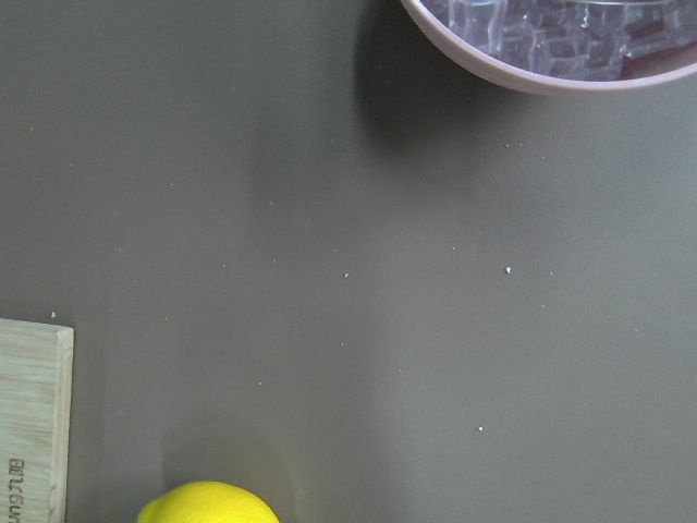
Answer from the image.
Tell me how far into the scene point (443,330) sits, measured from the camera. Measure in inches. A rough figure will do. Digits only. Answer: 12
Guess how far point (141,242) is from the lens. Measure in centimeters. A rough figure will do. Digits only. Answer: 32
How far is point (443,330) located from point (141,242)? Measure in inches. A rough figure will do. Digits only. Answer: 8
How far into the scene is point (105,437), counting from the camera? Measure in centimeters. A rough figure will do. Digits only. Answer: 33
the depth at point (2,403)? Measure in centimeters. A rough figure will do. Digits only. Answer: 32
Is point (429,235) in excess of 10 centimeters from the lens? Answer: Yes
